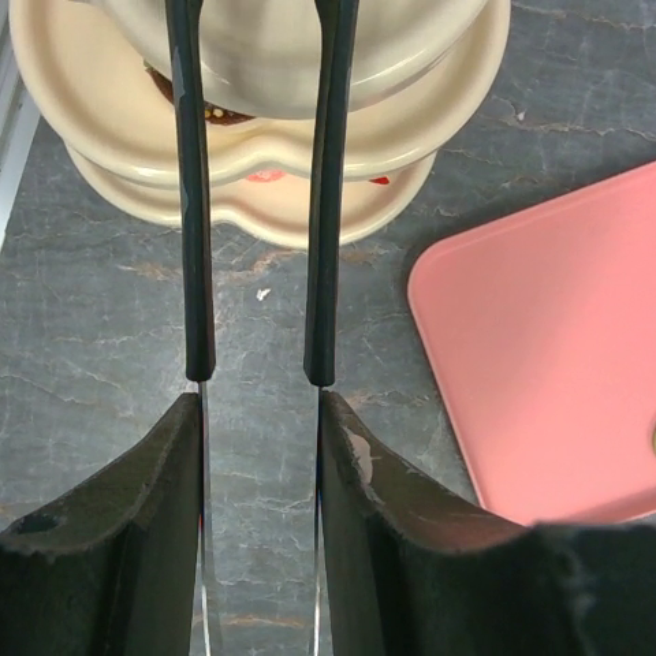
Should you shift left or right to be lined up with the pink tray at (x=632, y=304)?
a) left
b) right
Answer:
b
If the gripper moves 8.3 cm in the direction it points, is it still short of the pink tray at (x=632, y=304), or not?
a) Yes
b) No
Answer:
a
